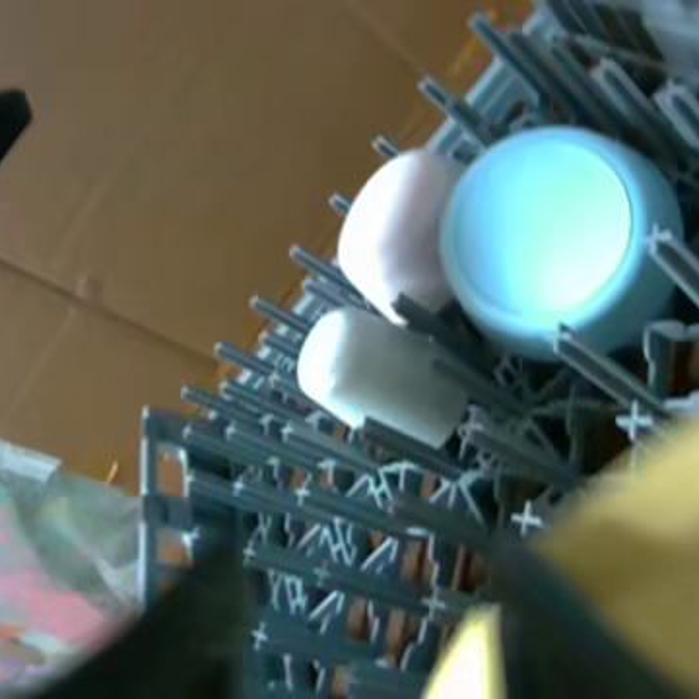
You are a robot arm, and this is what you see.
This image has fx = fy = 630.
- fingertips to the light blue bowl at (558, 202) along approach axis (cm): 21
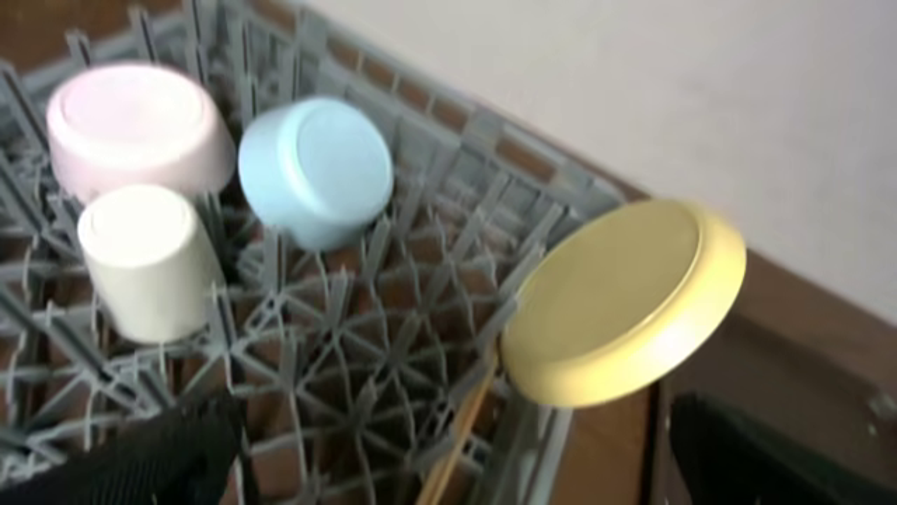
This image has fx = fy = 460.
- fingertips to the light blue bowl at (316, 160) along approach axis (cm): 25
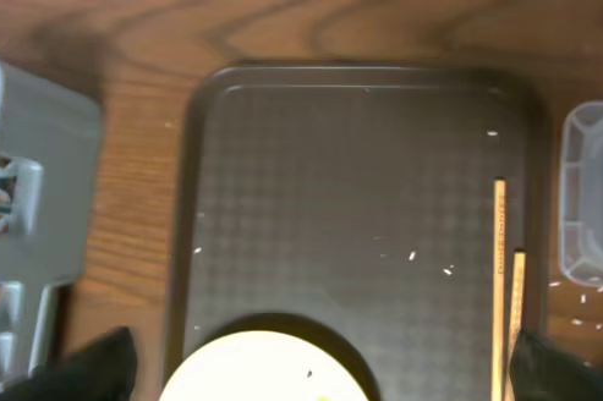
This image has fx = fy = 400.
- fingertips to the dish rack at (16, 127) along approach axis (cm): 23
